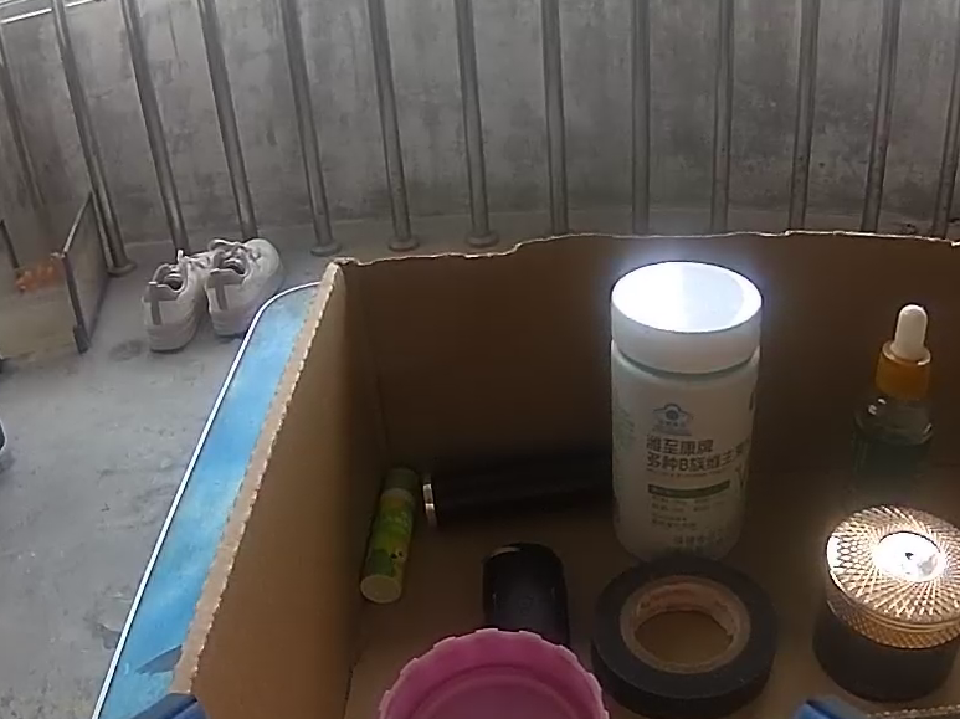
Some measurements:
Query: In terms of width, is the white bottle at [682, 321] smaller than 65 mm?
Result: yep
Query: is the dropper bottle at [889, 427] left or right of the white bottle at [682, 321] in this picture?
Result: right
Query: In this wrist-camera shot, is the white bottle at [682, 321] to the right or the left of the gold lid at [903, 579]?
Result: left
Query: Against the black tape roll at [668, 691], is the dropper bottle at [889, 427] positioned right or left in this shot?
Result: right
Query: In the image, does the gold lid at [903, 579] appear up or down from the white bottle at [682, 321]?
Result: down
